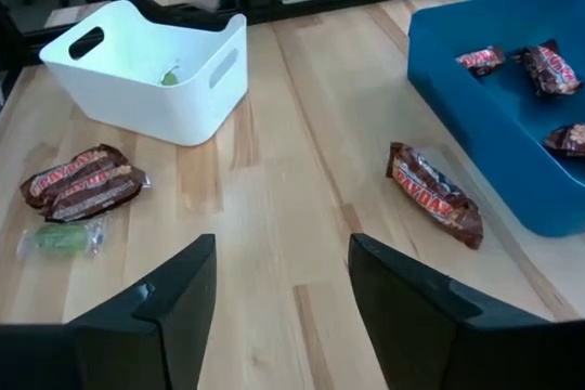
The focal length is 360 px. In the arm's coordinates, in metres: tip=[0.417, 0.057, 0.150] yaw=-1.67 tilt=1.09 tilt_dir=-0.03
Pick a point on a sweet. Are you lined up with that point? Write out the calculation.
Sweet: at (434, 193)
Where the gripper would land, going straight down: (311, 382)
Offset right in the image ~ 0.109 m
Offset up in the image ~ 0.121 m
Image right, in the arm's axes = (cos(yaw), sin(yaw)) = (cos(-1.67), sin(-1.67)) = (-0.099, -0.995)
Image up, in the arm's axes = (-sin(yaw), cos(yaw)) = (0.995, -0.099)
Move = offset right * image right + offset up * image up = 0.109 * (-0.099, -0.995) + 0.121 * (0.995, -0.099) = (0.110, -0.120) m
Target = tip + move = (0.417, 0.057) + (0.110, -0.120) = (0.527, -0.063) m
Distance to move = sqrt(0.110**2 + (-0.120)**2) = 0.163 m
Lined up (within 0.02 m)? 0.163 >= 0.02, so no
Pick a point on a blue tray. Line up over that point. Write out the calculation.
Blue tray: at (499, 119)
Where the gripper would land, going straight down: (311, 382)
Offset right in the image ~ 0.161 m
Offset up in the image ~ 0.160 m
Image right, in the arm's axes = (cos(yaw), sin(yaw)) = (cos(-1.67), sin(-1.67)) = (-0.099, -0.995)
Image up, in the arm's axes = (-sin(yaw), cos(yaw)) = (0.995, -0.099)
Move = offset right * image right + offset up * image up = 0.161 * (-0.099, -0.995) + 0.160 * (0.995, -0.099) = (0.143, -0.176) m
Target = tip + move = (0.417, 0.057) + (0.143, -0.176) = (0.560, -0.119) m
Distance to move = sqrt(0.143**2 + (-0.176)**2) = 0.227 m
Lined up already (within 0.02 m)? 0.227 >= 0.02, so no
